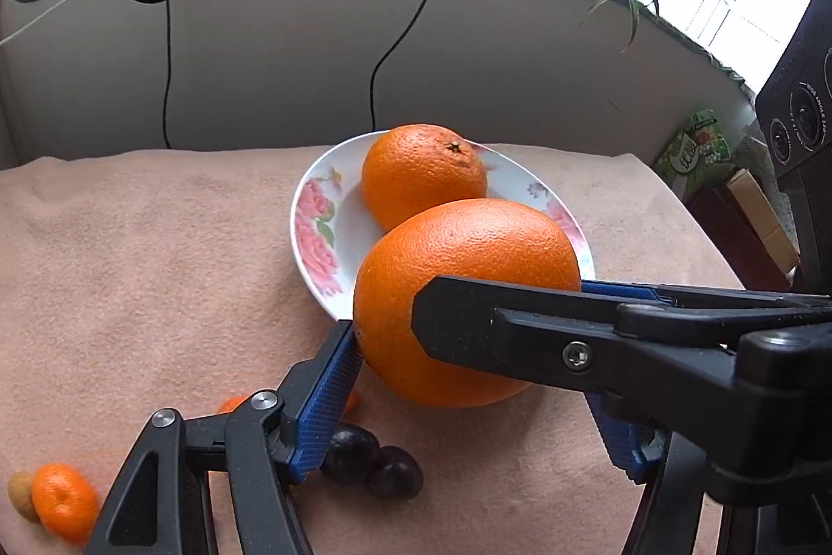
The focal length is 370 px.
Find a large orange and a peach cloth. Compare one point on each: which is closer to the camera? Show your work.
Large orange: pixel (418, 167), depth ≈ 18.8 cm
Peach cloth: pixel (536, 504), depth ≈ 13.6 cm
Compare the depths: 13.6 < 18.8
Answer: peach cloth
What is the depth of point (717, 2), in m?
1.364
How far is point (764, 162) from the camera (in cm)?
89.4
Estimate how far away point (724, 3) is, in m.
1.350
